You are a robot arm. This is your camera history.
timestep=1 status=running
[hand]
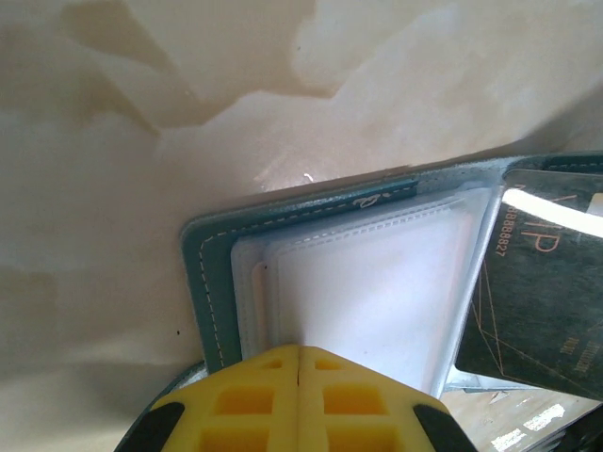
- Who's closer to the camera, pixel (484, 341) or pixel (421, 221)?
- pixel (421, 221)
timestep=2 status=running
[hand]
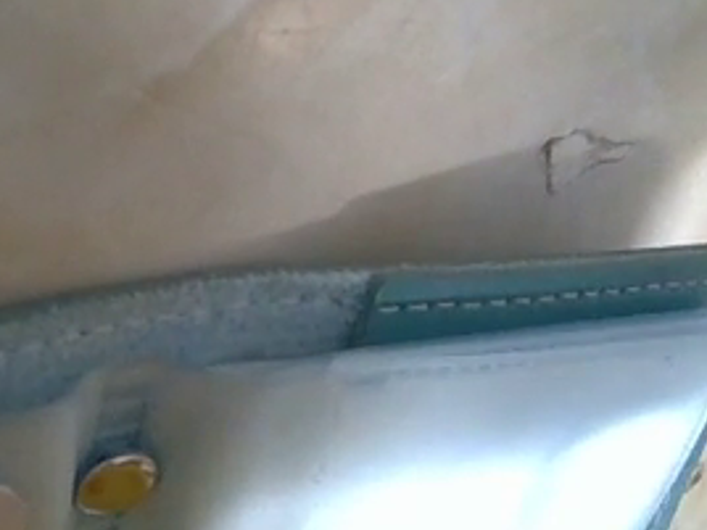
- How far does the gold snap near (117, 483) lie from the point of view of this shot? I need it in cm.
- approx. 7.9 centimeters
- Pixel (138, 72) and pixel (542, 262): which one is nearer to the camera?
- pixel (138, 72)
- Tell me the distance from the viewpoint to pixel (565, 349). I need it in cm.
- approx. 10.1 centimeters
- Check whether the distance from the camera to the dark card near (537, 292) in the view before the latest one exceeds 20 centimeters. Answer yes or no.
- no
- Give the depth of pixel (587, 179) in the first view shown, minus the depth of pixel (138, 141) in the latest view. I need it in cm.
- 2.0 centimeters
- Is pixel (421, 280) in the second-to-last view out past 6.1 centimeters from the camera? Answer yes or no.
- yes
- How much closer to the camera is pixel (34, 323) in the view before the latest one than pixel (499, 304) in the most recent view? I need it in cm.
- 2.6 centimeters
